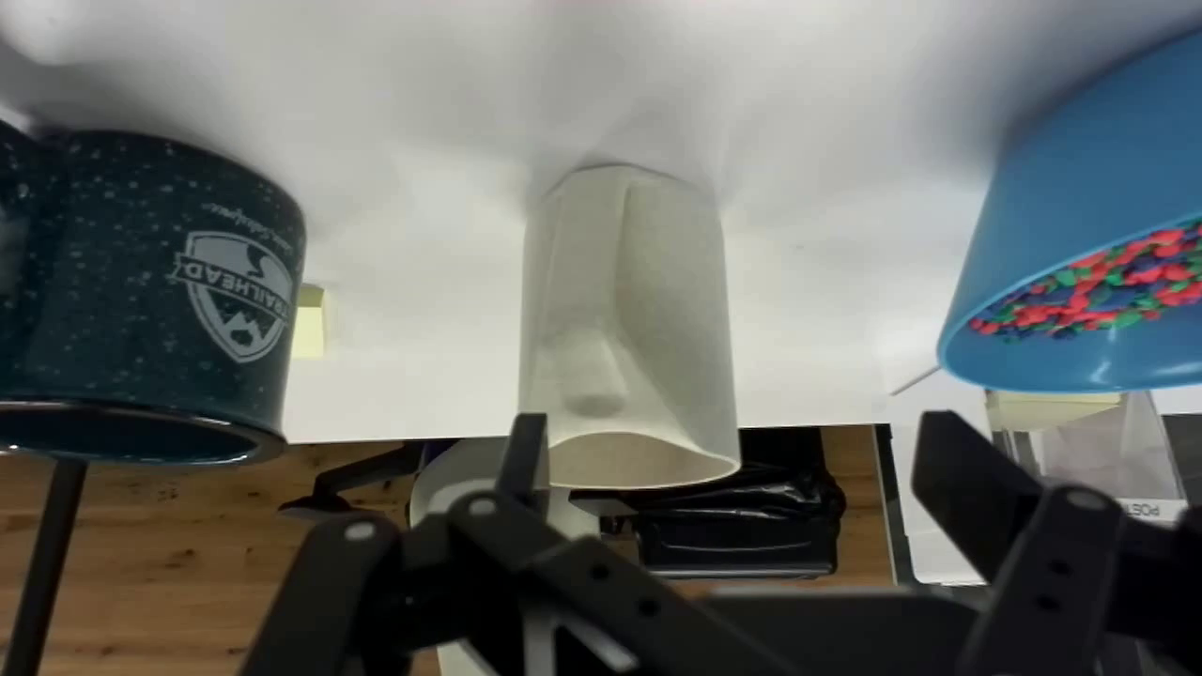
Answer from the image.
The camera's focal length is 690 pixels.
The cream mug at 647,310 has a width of 7 centimetres.
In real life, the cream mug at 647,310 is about 13 centimetres long.
